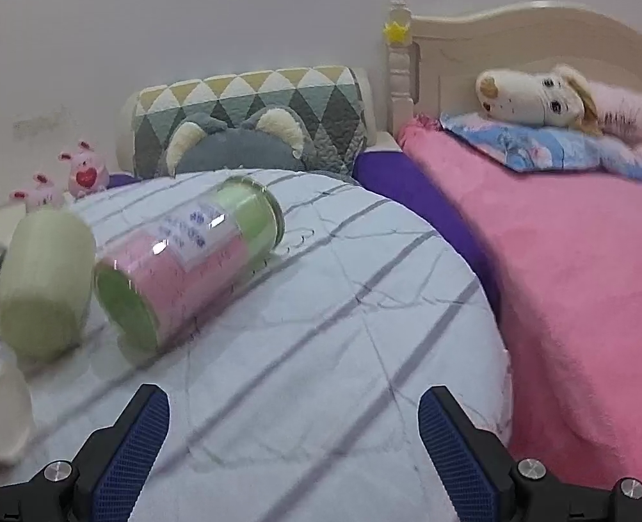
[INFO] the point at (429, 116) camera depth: 1.201 meters
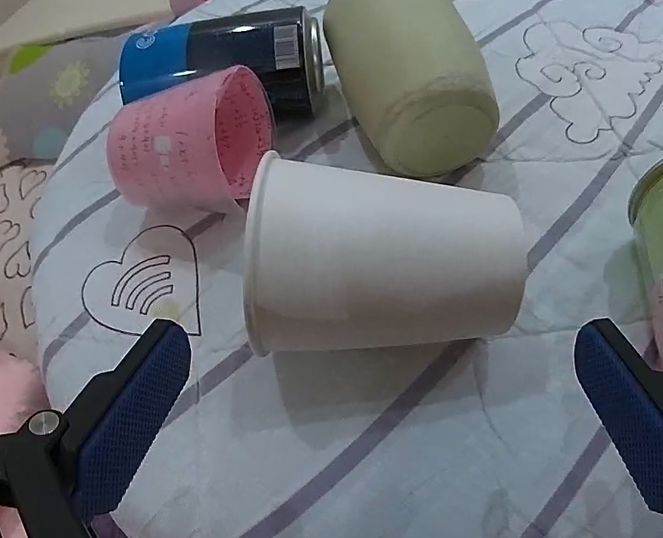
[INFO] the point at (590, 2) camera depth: 0.303 meters
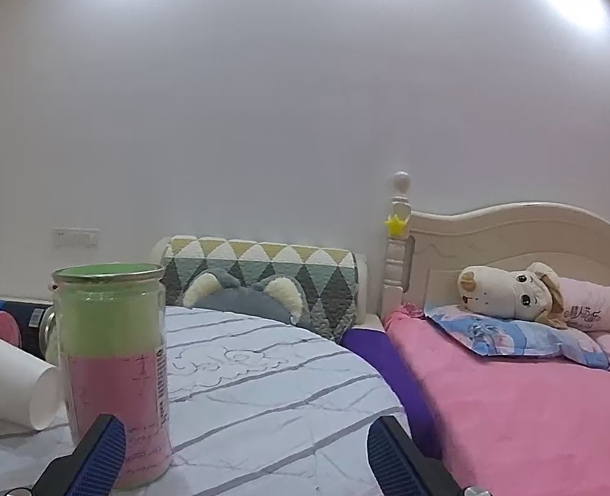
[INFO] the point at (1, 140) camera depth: 1.382 meters
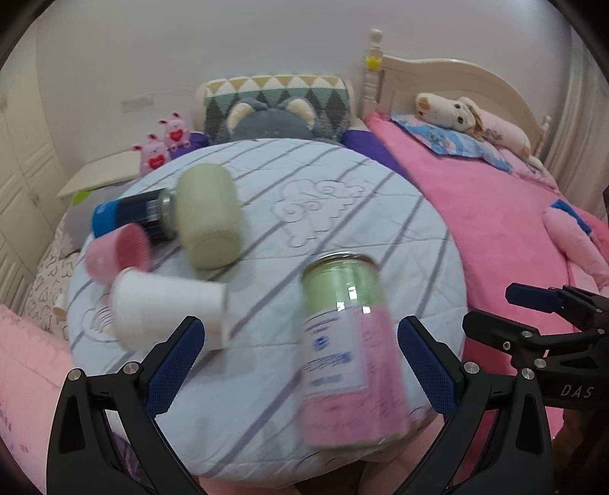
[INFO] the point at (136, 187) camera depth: 0.353 meters
